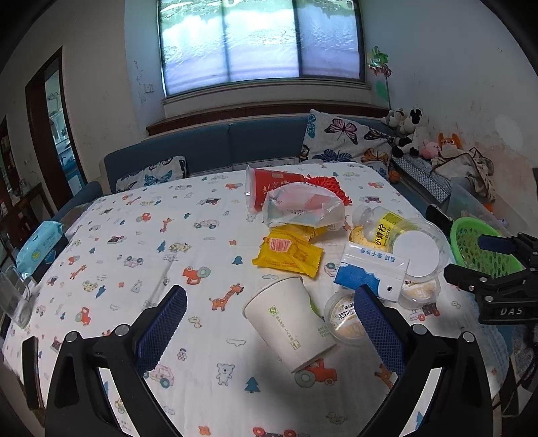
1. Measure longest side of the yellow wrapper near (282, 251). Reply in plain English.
About 87 mm.
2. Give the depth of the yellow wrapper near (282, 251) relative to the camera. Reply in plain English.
The yellow wrapper near (282, 251) sits about 291 mm away.
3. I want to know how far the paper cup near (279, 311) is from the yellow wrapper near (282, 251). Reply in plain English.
Around 119 mm, point to point.
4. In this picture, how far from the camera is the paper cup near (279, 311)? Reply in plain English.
Roughly 181 mm from the viewpoint.
